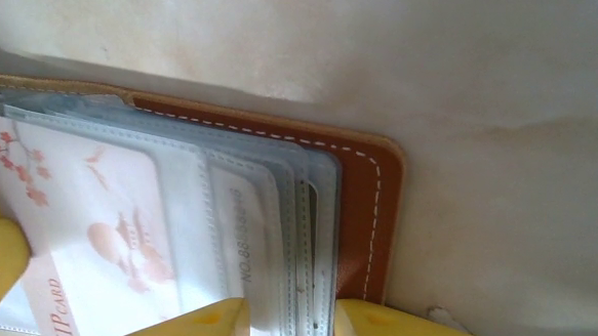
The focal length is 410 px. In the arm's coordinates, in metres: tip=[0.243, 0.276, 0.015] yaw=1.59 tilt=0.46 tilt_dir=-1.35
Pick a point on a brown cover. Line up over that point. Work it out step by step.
Brown cover: at (370, 159)
Where the gripper would land: (297, 312)
Gap right in the picture ≈ 0.013 m
Gap up in the picture ≈ 0.043 m
Picture right, in the arm's axes = (cos(yaw), sin(yaw)) = (cos(1.59), sin(1.59)) = (-0.019, 1.000)
Picture up, in the arm's axes = (-sin(yaw), cos(yaw)) = (-1.000, -0.019)
Move = gap right × picture right + gap up × picture up = 0.013 × (-0.019, 1.000) + 0.043 × (-1.000, -0.019) = (-0.043, 0.012) m
Goal = tip + move = (0.243, 0.276) + (-0.043, 0.012) = (0.200, 0.288) m
Distance to move = √((-0.043)² + 0.012²) = 0.045 m
Lined up already (within 0.02 m)? 0.045 ≥ 0.02, so no
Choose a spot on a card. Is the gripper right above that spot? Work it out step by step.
Card: at (81, 196)
Where the gripper would land: (297, 312)
Gap right in the picture ≈ -0.056 m
Gap up in the picture ≈ 0.021 m
Picture right, in the arm's axes = (cos(yaw), sin(yaw)) = (cos(1.59), sin(1.59)) = (-0.019, 1.000)
Picture up, in the arm's axes = (-sin(yaw), cos(yaw)) = (-1.000, -0.019)
Move = gap right × picture right + gap up × picture up = -0.056 × (-0.019, 1.000) + 0.021 × (-1.000, -0.019) = (-0.020, -0.056) m
Goal = tip + move = (0.243, 0.276) + (-0.020, -0.056) = (0.223, 0.220) m
Distance to move = √((-0.020)² + (-0.056)²) = 0.059 m
Lined up (within 0.02 m)? 0.059 ≥ 0.02, so no
